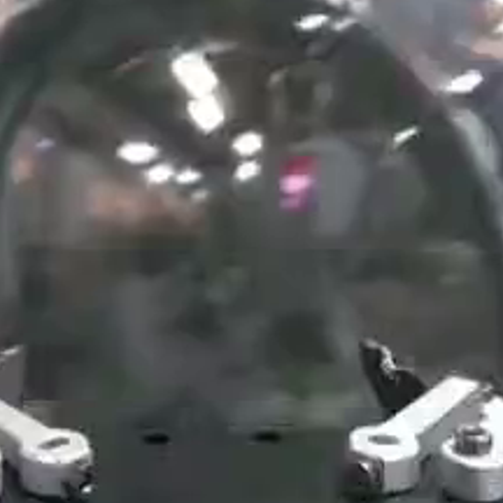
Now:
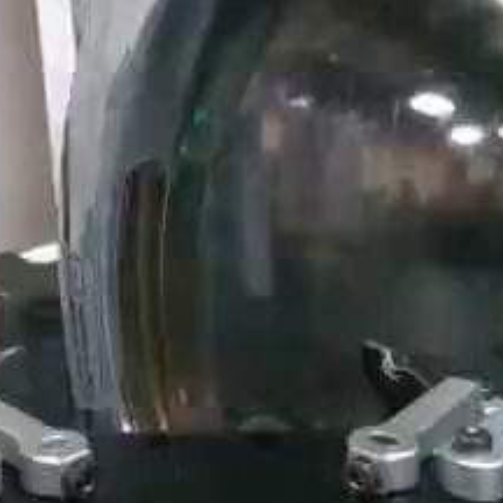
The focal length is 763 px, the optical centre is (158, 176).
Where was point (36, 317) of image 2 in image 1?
out of view
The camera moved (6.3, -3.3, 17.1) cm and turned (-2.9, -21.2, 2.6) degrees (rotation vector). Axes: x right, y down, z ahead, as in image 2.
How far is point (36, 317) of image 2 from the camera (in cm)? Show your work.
In image 1: out of view, so can't triangulate
Depth ≈ 219.8 cm
